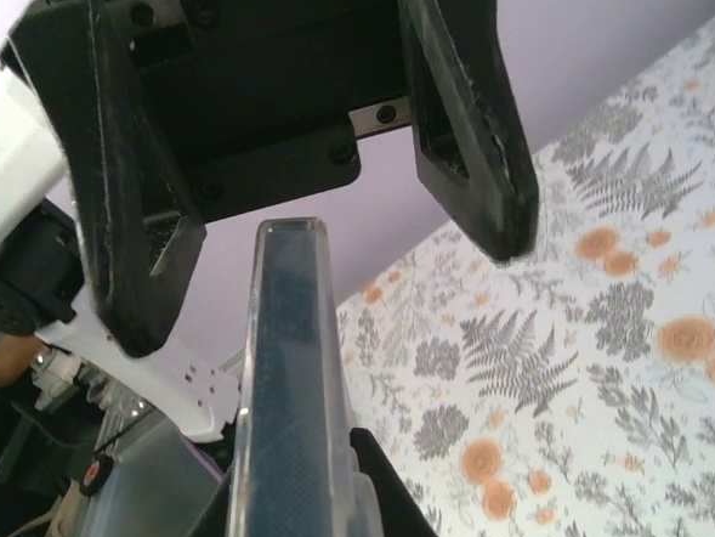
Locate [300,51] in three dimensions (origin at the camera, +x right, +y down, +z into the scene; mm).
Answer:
(-15, -56, 134)

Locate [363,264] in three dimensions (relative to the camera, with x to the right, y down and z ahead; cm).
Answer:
(0.7, -0.7, 83.1)

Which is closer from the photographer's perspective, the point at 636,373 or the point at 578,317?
the point at 636,373

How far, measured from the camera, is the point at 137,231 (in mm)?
95

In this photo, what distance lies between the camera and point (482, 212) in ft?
0.309

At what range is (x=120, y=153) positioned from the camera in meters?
0.095

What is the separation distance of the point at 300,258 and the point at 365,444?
33 mm

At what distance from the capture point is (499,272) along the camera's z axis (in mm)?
622

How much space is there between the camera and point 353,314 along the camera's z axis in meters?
0.758

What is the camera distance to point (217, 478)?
0.524m

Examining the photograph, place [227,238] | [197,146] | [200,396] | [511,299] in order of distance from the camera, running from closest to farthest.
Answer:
1. [197,146]
2. [200,396]
3. [511,299]
4. [227,238]

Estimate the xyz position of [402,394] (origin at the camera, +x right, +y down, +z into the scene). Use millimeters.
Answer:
(49, 142, 596)

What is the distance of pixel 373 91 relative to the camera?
5.69 inches

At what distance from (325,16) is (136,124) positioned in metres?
0.053

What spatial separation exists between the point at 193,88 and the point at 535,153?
2.157ft

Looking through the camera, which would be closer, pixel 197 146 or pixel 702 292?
pixel 197 146

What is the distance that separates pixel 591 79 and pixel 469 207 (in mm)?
747

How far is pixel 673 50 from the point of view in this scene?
2.227 feet

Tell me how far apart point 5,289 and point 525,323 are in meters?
0.471

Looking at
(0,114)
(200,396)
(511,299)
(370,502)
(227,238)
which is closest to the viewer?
(370,502)

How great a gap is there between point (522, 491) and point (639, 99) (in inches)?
19.18

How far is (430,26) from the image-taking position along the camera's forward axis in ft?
0.327

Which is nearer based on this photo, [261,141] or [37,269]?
[261,141]
